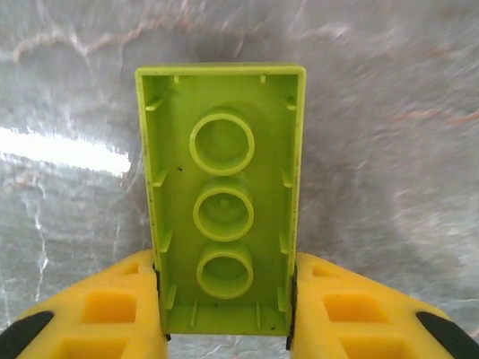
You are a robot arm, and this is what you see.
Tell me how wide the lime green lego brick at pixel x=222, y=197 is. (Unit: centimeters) 3.2 centimeters
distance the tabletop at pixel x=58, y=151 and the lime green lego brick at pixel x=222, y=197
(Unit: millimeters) 45 millimeters
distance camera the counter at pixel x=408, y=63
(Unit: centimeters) 8.8 centimeters
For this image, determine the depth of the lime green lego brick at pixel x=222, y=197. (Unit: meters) 0.080 meters
